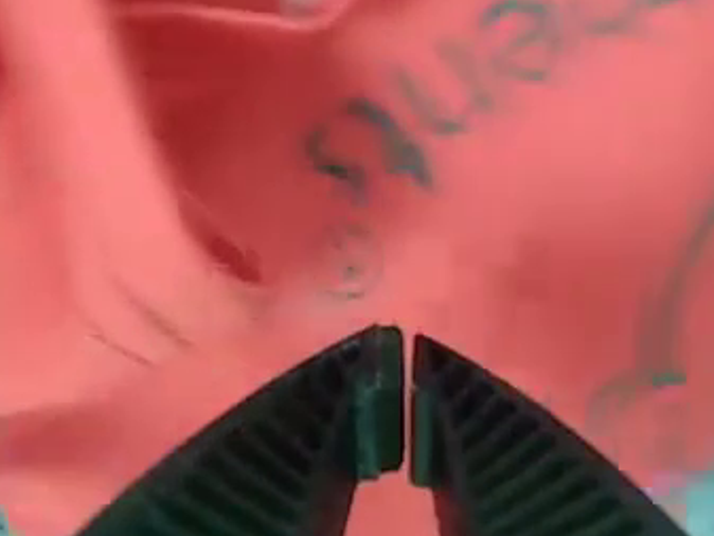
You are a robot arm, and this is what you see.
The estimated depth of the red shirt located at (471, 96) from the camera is 160 mm.
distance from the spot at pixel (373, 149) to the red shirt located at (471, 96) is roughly 19 mm
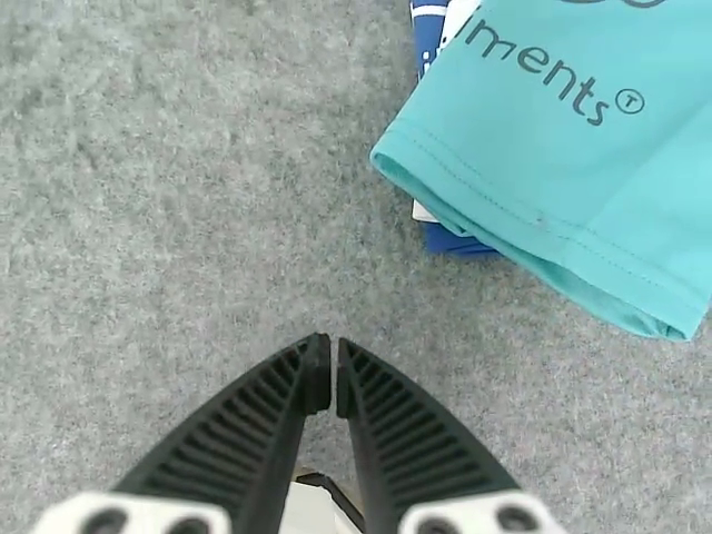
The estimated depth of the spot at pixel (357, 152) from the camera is 250 mm.
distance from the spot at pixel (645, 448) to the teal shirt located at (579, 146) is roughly 170 mm
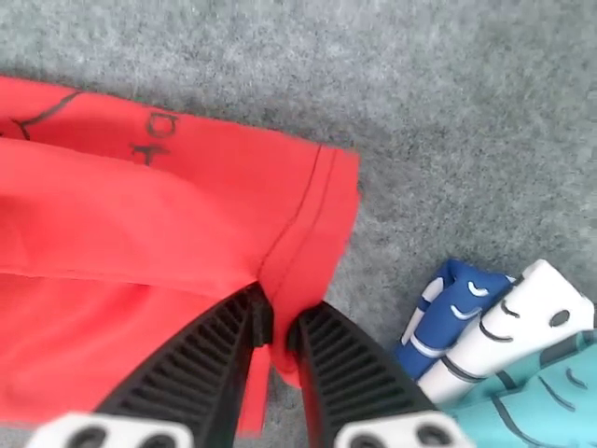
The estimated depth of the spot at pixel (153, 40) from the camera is 188 mm.
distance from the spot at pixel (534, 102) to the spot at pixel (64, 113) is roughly 215 mm
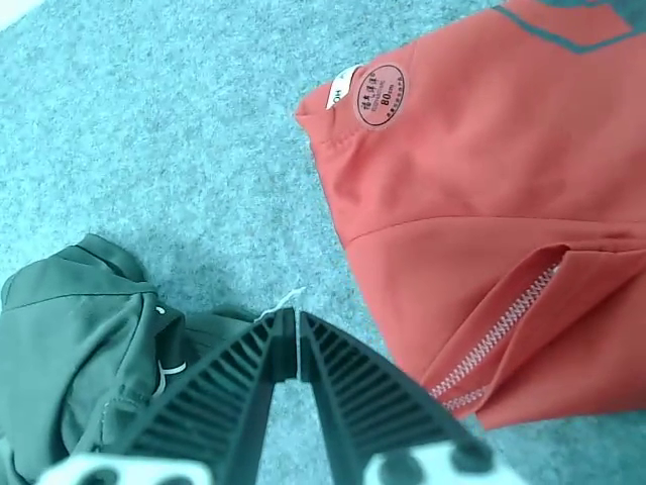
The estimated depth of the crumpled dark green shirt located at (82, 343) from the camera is 204 mm.
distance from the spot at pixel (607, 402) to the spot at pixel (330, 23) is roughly 250 mm
